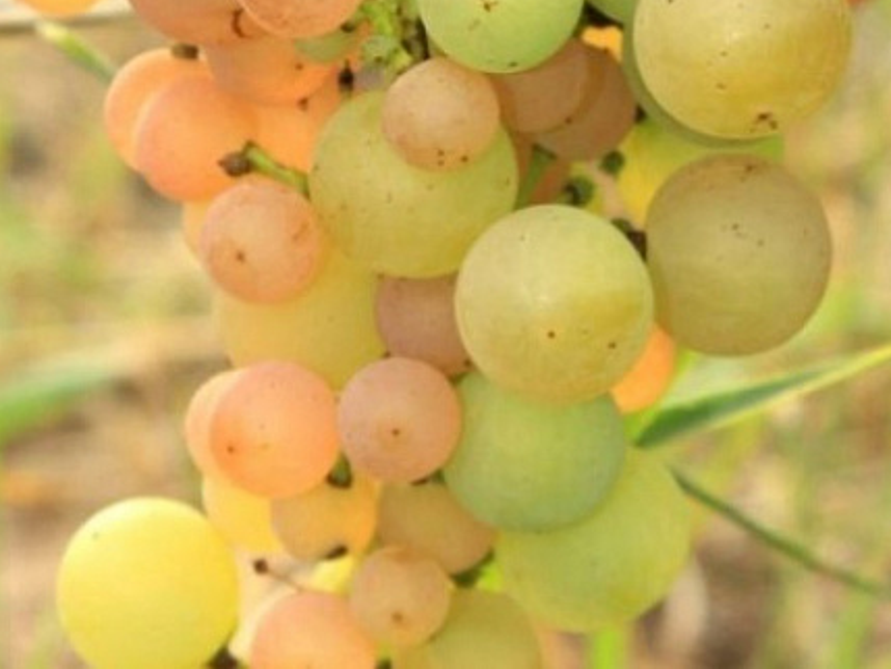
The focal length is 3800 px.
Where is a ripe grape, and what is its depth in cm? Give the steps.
Position in the image: (742, 32)
Edges: (636, 63), (844, 3)
Apparent size = sqrt((844 - 636)**2 + (63 - 3)**2) = 216 px
Real size ~ 1.6 cm
Distance = focal length * real size / apparent size = 3800 * 1.6 / 216 = 28.1 cm
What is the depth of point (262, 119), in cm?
31.6
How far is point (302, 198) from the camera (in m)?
0.300
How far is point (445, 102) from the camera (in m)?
0.284
